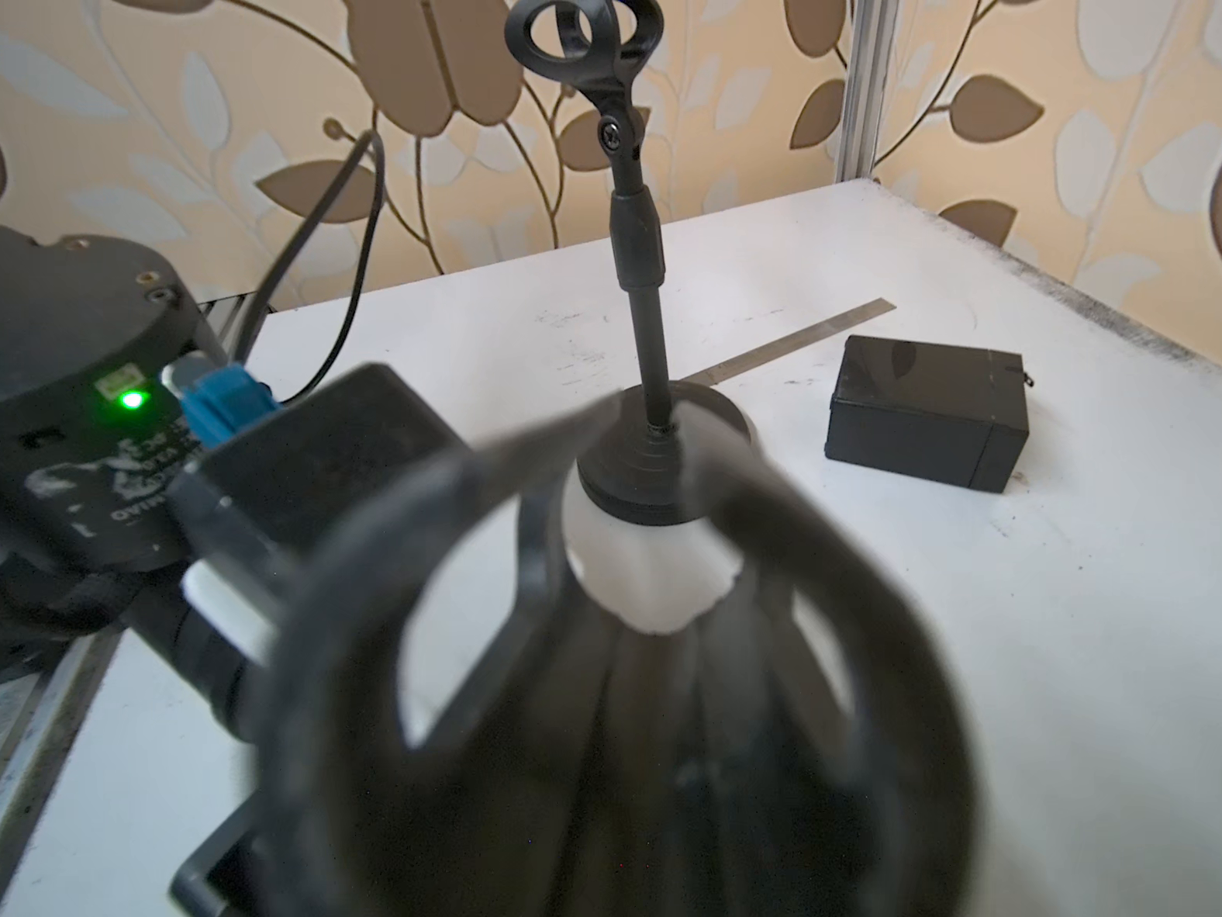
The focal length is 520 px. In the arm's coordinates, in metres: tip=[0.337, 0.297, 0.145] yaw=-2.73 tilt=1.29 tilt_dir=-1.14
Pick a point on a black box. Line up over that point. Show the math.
Black box: at (925, 405)
Spot straight below the gripper: (686, 904)
Gap right in the picture ≈ 0.139 m
Gap up in the picture ≈ 0.197 m
Picture right, in the arm's axes = (cos(yaw), sin(yaw)) = (cos(-2.73), sin(-2.73)) = (-0.916, -0.400)
Picture up, in the arm's axes = (-sin(yaw), cos(yaw)) = (0.400, -0.916)
Move = gap right × picture right + gap up × picture up = 0.139 × (-0.916, -0.400) + 0.197 × (0.400, -0.916) = (-0.049, -0.236) m
Goal = tip + move = (0.337, 0.297) + (-0.049, -0.236) = (0.288, 0.061) m
Length of the move = √((-0.049)² + (-0.236)²) = 0.241 m
Lined up before the move (within 0.02 m)? 0.241 ≥ 0.02, so no
